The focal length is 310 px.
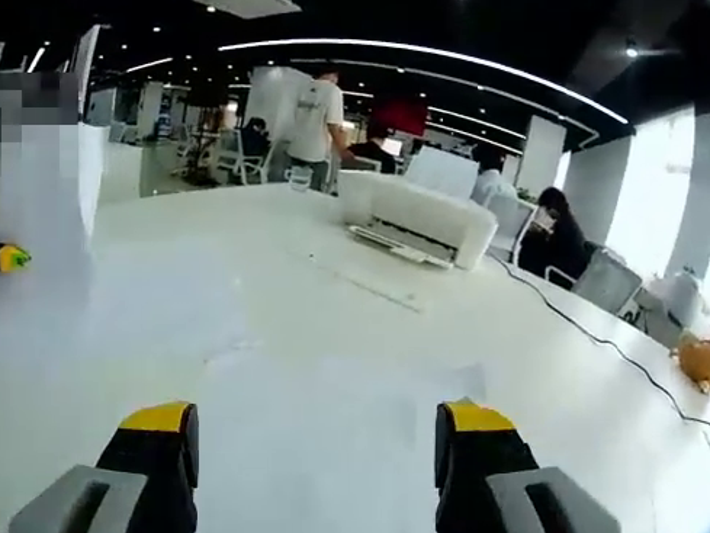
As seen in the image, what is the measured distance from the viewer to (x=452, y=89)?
4922 mm

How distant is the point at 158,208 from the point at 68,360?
51.8 centimetres

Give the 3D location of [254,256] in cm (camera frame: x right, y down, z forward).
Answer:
(-16.9, -1.7, 49.8)

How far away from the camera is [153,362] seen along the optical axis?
23.1 centimetres

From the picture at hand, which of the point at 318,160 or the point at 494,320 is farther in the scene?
the point at 318,160

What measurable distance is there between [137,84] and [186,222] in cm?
573.5

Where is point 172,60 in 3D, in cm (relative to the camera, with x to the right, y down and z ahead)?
(-315.4, -380.3, 384.7)

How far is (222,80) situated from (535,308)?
19.256 ft

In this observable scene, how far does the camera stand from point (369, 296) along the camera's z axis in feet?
1.550

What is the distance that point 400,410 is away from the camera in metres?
0.270

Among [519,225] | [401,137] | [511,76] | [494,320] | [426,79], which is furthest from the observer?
[426,79]

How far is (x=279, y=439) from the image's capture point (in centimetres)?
20.7

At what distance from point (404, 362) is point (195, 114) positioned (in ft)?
18.117

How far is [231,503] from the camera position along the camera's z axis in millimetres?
144

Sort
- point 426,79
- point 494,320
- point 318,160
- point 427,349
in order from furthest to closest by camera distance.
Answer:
point 426,79 → point 318,160 → point 494,320 → point 427,349

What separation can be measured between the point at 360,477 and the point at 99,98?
4.361 m

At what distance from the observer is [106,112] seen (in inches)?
92.16

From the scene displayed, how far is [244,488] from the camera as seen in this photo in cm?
15.8

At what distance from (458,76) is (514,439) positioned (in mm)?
5320

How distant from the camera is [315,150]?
2.300 m

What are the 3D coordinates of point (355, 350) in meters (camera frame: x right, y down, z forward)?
(0.001, 0.096, 0.341)

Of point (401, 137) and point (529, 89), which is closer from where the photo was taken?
point (401, 137)

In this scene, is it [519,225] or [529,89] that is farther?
[529,89]
